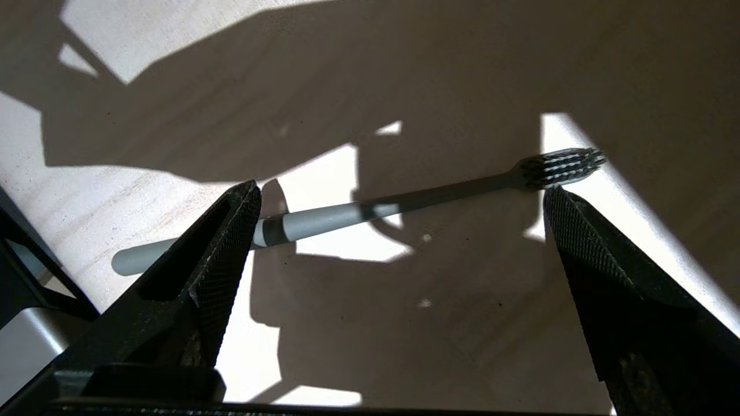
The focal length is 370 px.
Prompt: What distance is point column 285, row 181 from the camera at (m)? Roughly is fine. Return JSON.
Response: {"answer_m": 0.14}

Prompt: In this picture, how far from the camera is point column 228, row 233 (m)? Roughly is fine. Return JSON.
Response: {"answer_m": 0.09}

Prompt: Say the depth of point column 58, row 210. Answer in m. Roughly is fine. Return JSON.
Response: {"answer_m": 0.15}

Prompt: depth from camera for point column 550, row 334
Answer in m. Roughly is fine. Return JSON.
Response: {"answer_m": 0.12}

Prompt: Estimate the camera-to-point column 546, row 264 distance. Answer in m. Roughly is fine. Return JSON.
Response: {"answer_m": 0.13}

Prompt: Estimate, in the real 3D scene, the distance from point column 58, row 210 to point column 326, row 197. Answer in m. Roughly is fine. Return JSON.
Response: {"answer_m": 0.11}

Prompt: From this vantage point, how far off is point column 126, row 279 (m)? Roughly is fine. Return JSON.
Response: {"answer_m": 0.15}

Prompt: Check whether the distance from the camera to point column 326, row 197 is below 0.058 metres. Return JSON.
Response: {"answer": false}

